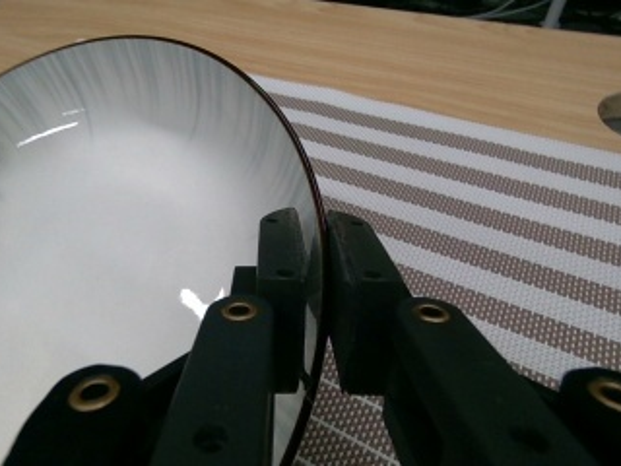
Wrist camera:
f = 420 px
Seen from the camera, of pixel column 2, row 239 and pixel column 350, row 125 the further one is pixel column 350, row 125.
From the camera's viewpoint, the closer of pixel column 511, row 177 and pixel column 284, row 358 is pixel column 284, row 358.
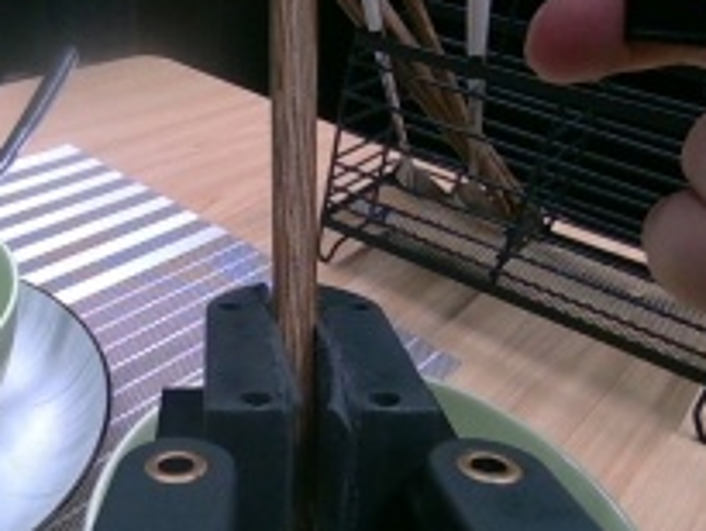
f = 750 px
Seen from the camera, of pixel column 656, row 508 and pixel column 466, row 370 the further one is pixel column 466, row 370.
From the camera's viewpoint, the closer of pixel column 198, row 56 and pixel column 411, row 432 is pixel column 411, row 432.
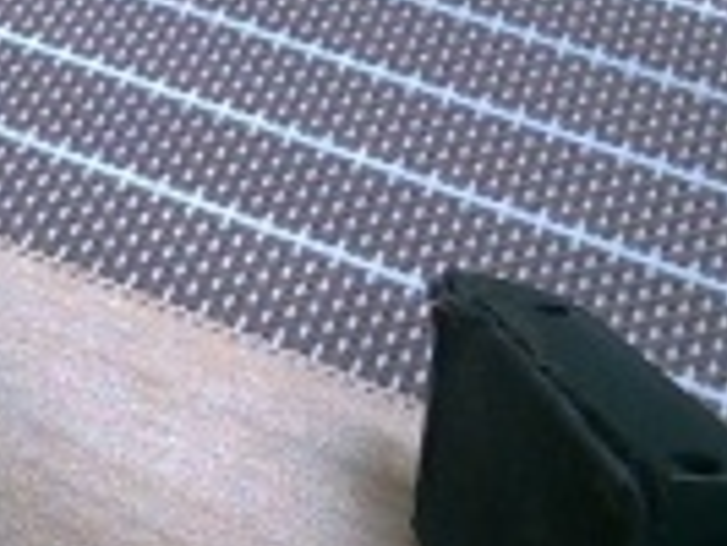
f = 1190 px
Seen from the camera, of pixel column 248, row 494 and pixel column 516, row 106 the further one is pixel column 516, row 106.
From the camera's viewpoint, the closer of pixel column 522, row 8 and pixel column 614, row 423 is pixel column 614, row 423.
